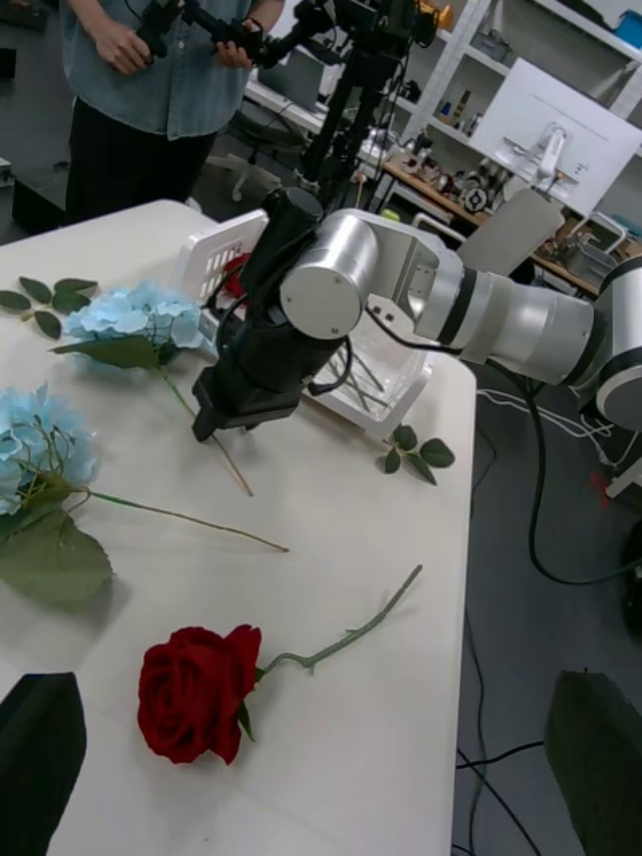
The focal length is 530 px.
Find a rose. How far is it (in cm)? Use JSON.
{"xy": [194, 693], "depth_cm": 33.1}
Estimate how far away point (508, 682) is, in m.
1.556
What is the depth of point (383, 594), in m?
0.540
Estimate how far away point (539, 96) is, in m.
2.500
